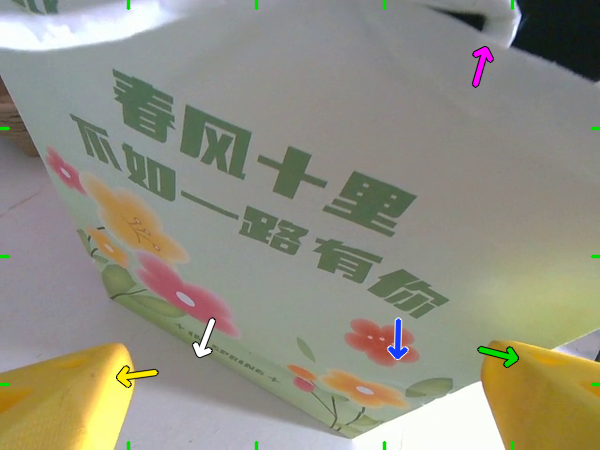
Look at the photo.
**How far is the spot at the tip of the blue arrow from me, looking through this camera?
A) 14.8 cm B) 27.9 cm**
A

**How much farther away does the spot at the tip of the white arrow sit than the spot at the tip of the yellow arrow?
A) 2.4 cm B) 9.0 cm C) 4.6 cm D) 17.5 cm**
D

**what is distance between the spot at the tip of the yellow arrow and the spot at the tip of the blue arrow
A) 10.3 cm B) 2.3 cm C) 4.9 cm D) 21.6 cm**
A

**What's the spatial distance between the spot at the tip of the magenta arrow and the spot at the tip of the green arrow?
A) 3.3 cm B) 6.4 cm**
B

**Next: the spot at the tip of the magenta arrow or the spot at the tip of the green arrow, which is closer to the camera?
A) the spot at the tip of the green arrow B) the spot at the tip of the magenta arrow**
B

